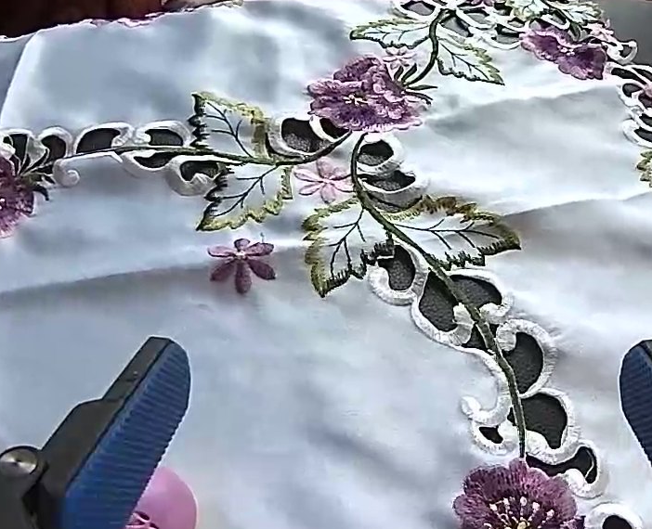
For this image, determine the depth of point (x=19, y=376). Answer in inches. approx. 8.0 inches
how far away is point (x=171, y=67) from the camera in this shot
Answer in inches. approx. 12.4 inches
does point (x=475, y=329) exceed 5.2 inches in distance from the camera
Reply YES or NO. YES
